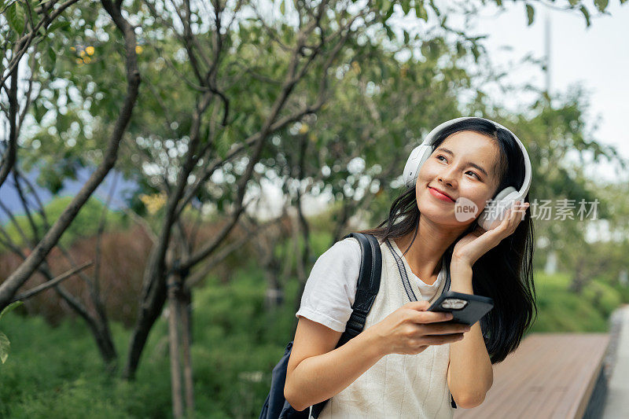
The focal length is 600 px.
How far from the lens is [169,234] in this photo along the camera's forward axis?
3688 millimetres

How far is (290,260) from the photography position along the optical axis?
29.7 ft

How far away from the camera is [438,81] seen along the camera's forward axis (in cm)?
522

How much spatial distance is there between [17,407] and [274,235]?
4.69 meters

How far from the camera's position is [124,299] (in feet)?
26.0

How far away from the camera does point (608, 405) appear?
21.3 feet

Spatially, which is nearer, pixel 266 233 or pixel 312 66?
pixel 312 66

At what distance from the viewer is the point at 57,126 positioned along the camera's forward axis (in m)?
3.30

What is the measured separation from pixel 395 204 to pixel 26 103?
202 cm

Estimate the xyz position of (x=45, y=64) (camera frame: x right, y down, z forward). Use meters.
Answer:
(-1.09, -0.59, 2.41)

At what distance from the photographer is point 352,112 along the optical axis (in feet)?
18.6

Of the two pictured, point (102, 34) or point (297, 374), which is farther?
point (102, 34)

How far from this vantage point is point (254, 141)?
3.72m

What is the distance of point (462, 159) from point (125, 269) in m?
7.71

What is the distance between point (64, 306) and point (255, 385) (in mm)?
3475

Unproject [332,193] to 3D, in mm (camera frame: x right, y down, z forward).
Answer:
(156, -139, 5246)

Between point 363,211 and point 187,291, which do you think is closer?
point 187,291

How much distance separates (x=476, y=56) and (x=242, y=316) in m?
5.61

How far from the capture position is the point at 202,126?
16.4 feet

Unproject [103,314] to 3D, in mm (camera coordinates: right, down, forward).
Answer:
(-1655, 826, 4668)

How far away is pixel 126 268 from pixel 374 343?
25.7 ft

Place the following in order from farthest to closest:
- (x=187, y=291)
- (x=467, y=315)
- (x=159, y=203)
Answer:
(x=159, y=203)
(x=187, y=291)
(x=467, y=315)

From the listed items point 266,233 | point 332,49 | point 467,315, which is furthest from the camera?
point 266,233
